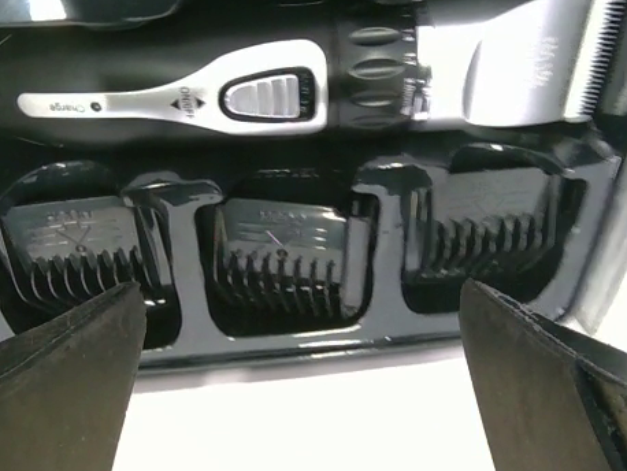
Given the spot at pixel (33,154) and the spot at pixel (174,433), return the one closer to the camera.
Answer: the spot at pixel (33,154)
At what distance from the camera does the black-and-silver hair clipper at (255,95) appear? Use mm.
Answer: about 127 mm
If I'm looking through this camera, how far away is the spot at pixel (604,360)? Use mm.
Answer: about 88 mm
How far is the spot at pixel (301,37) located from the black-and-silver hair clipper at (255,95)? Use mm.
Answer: about 17 mm
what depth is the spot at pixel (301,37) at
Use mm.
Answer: about 123 mm
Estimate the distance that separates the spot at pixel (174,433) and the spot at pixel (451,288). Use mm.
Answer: about 194 mm
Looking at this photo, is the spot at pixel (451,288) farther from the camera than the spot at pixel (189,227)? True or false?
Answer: true
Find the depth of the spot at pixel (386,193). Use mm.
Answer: about 150 mm
